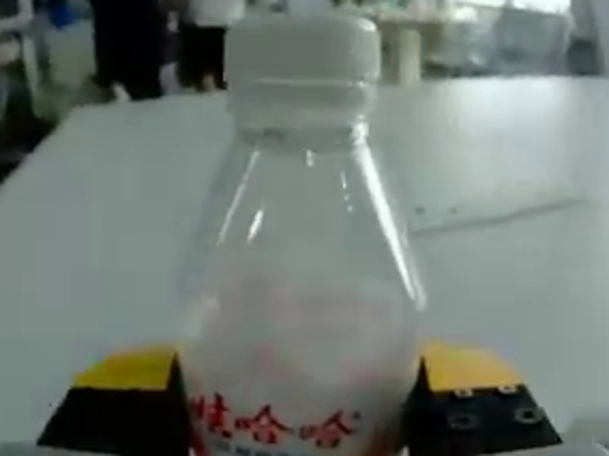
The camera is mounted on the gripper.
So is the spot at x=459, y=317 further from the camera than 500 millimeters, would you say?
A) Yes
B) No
B
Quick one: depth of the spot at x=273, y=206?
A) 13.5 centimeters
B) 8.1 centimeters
B
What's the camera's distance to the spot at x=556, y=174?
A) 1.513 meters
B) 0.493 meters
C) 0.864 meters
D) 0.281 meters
B
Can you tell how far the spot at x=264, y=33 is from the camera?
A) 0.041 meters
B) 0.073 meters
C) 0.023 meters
B
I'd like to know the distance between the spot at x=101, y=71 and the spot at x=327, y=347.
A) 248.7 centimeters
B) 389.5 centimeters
A
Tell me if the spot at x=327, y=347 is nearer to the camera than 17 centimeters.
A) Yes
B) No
A
